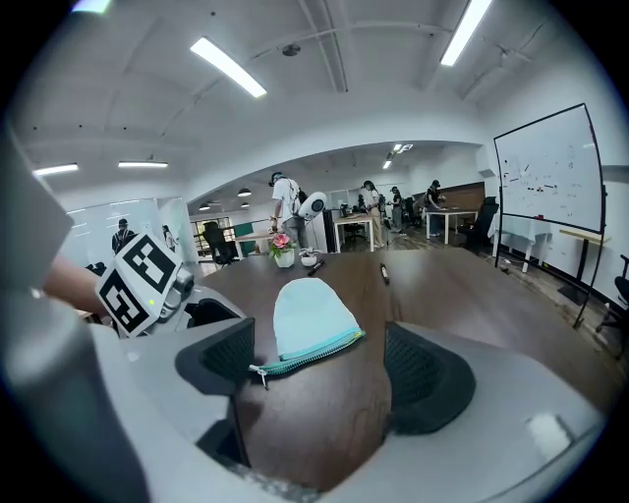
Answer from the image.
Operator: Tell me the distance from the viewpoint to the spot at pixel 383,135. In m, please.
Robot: 2.058 m.
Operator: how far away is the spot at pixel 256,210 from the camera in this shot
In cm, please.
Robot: 488.9 cm.
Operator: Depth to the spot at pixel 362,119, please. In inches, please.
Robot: 81.4 in.
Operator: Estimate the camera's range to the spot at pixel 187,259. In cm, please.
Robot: 384.4 cm.
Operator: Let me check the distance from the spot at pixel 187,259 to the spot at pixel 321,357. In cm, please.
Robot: 554.7 cm.
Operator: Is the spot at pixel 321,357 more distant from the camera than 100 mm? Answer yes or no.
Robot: Yes.
